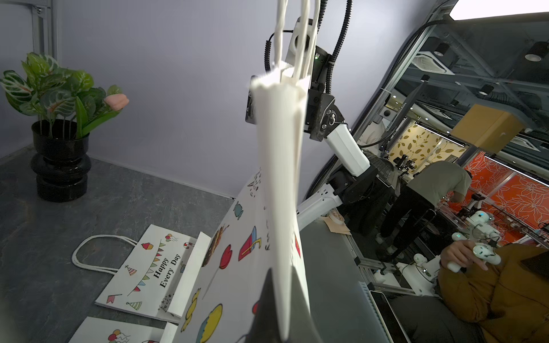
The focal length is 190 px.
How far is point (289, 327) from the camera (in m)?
0.061
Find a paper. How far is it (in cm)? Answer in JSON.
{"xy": [139, 291], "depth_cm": 43.0}
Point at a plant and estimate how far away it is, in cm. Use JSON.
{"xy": [58, 93], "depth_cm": 42.0}
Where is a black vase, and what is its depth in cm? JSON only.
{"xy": [61, 163], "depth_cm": 46.4}
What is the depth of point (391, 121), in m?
0.763
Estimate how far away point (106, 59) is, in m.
0.567
